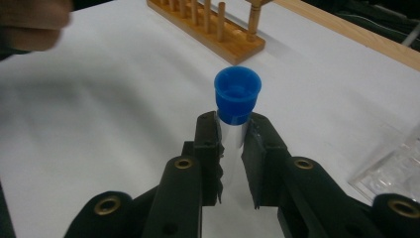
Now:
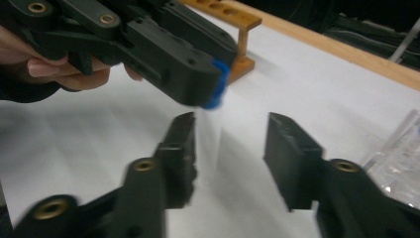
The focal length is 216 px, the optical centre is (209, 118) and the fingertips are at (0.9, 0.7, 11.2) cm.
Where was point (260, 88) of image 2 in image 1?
[269, 70]
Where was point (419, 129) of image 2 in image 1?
out of view
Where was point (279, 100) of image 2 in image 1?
[290, 84]
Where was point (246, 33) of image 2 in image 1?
[258, 8]
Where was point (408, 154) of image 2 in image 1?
out of view
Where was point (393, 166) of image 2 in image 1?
[417, 158]
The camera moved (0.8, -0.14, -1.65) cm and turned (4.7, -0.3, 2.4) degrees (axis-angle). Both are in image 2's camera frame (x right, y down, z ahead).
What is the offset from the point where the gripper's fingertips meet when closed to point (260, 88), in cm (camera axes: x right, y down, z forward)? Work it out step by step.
Same point in image 1: (269, 70)
Lens distortion: small
With the camera's turn undone = (269, 70) rotated by (-4.7, 0.3, -2.4) degrees = (268, 86)
Shift in x = 268 - 260 = 8 px, too small to triangulate
Depth by eye ≈ 33.1 cm
Right of the camera = (x - centre x) · depth / focal length = (260 - 209) · 33.1 / 216 = 7.8 cm
Down from the camera = (y - centre y) · depth / focal length = (88 - 118) · 33.1 / 216 = -4.6 cm
Offset = (right, down, depth) - fingertips = (7.8, -4.6, 33.1) - (0.9, 0.7, 11.2) = (6.9, -5.3, 21.9) cm
Would the fingertips close on that exact spot? no
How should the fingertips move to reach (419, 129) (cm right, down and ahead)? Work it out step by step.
Same point in image 1: out of view, so can't triangulate
Depth by eye ≈ 18.5 cm
Right of the camera = (x - centre x) · depth / focal length = (419 - 209) · 18.5 / 216 = 18.0 cm
Down from the camera = (y - centre y) · depth / focal length = (129 - 118) · 18.5 / 216 = 0.9 cm
Offset = (right, down, depth) - fingertips = (18.0, 0.9, 18.5) - (0.9, 0.7, 11.2) = (17.1, 0.2, 7.3) cm
Would the fingertips close on that exact spot? no
